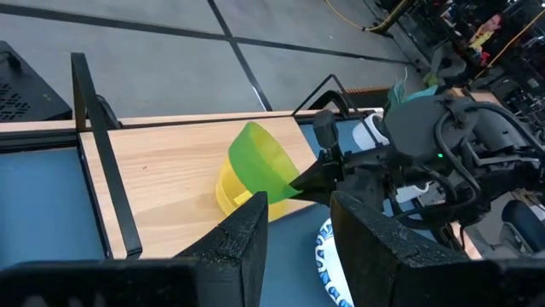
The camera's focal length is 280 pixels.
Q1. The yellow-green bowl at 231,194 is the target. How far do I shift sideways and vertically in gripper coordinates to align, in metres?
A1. 0.074 metres to the left, 0.131 metres down.

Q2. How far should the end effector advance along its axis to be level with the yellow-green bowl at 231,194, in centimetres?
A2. 25.9 centimetres.

